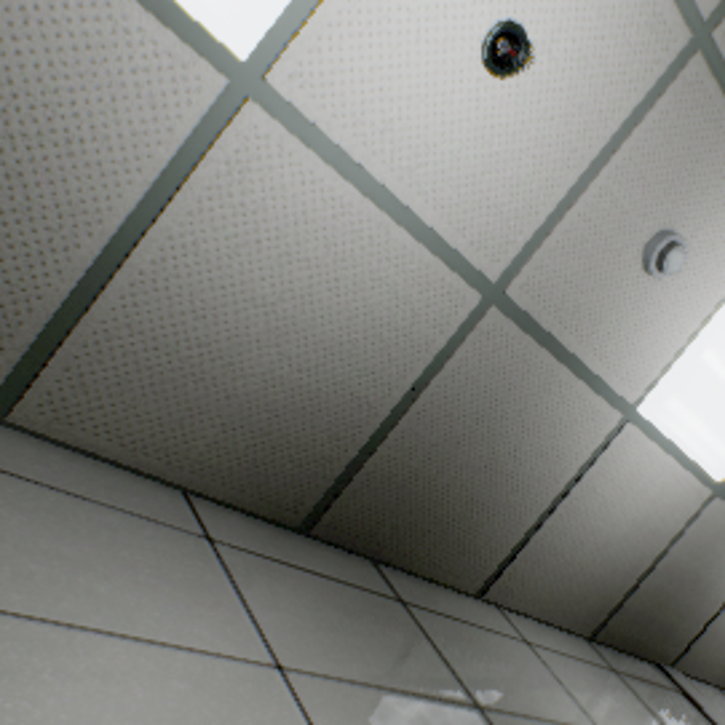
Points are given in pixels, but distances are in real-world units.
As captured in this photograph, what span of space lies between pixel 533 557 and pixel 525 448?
0.63 m

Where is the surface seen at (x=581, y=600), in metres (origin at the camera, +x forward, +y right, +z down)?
(3.83, 1.04, 1.13)

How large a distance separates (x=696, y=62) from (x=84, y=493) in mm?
2134

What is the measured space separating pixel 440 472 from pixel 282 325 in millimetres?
885

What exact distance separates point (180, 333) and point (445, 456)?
3.48 ft

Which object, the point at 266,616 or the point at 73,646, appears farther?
the point at 266,616

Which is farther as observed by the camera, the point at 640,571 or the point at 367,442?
the point at 640,571

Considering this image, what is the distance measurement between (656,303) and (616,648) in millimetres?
2133

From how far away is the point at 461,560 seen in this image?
3257 mm

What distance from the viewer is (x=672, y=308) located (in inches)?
122

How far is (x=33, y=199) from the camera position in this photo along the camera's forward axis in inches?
78.0

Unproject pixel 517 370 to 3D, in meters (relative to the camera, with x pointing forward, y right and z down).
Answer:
(2.89, 0.54, 0.04)

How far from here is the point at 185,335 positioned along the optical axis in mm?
2287

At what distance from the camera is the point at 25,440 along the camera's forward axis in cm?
221

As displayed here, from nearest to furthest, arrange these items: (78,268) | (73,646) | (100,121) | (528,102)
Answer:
(73,646)
(100,121)
(78,268)
(528,102)

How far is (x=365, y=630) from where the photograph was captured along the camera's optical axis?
8.12 ft

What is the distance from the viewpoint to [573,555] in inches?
142

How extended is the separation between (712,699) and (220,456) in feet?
12.8

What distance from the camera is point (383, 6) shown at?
6.88ft

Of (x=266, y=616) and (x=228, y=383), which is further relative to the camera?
(x=228, y=383)

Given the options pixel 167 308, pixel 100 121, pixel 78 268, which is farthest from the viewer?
pixel 167 308

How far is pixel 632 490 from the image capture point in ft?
11.7

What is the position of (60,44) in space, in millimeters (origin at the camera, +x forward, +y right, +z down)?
(1865, -568, -613)
